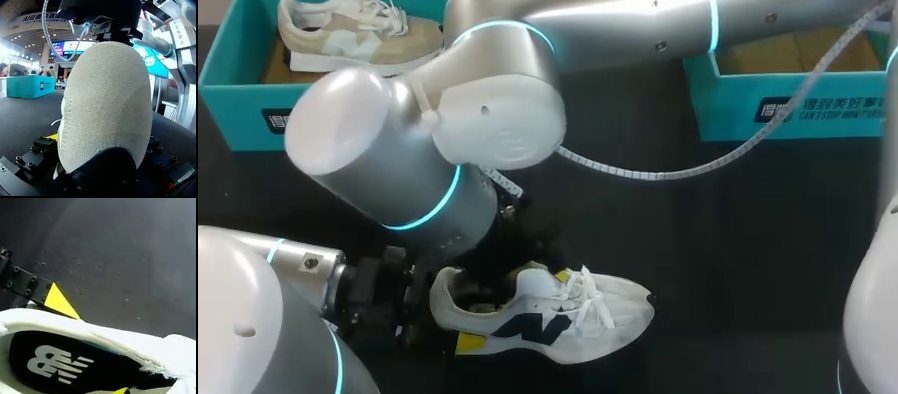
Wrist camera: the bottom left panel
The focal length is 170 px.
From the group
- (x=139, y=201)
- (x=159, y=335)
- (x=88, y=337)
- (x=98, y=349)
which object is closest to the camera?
(x=88, y=337)

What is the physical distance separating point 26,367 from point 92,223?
0.174 m

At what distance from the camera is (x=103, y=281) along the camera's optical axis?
198 millimetres

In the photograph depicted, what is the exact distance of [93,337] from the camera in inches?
3.71

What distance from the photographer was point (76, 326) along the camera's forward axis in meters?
0.099

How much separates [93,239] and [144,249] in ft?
0.212

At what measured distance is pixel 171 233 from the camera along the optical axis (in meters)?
0.215

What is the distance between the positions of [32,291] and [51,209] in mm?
126

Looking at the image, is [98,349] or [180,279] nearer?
[98,349]

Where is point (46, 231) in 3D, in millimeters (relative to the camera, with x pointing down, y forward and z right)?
(-80, 203, -71)

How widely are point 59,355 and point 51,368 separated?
0.015 meters

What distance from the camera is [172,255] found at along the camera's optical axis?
0.688 feet

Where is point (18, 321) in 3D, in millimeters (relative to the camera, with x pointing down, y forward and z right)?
(13, 100, -51)

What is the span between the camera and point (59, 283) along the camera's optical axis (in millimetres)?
195

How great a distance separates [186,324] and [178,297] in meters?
0.037

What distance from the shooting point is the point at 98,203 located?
21.4 centimetres

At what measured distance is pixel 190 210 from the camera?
0.226m

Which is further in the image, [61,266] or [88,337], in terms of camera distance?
[61,266]

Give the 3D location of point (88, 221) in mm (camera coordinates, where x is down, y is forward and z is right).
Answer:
(-94, 208, -19)

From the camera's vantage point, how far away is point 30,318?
102mm

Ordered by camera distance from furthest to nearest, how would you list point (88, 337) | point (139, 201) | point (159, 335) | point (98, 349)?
1. point (139, 201)
2. point (159, 335)
3. point (98, 349)
4. point (88, 337)

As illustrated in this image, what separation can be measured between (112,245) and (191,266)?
11.1 cm

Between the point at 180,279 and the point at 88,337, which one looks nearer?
the point at 88,337
